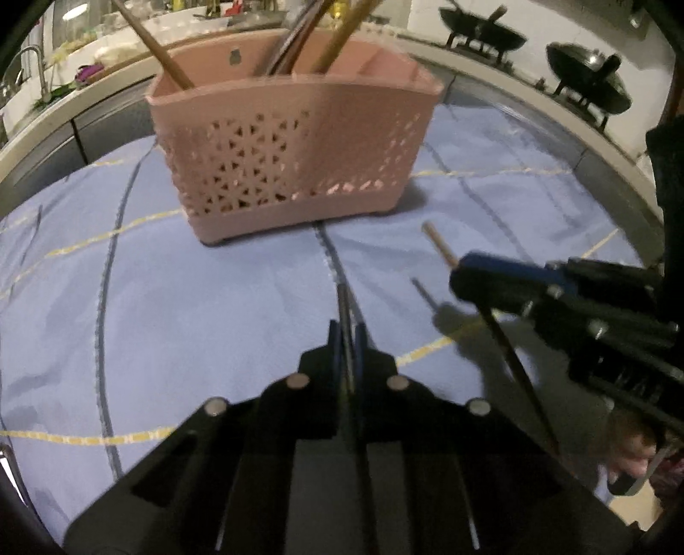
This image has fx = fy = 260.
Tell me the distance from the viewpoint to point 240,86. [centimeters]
about 8.6 cm

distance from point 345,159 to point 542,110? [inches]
about 23.3 in

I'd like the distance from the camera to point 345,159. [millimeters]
about 144 mm

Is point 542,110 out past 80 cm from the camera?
no

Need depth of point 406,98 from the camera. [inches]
about 4.7 in

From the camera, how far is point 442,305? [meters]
about 0.160 m

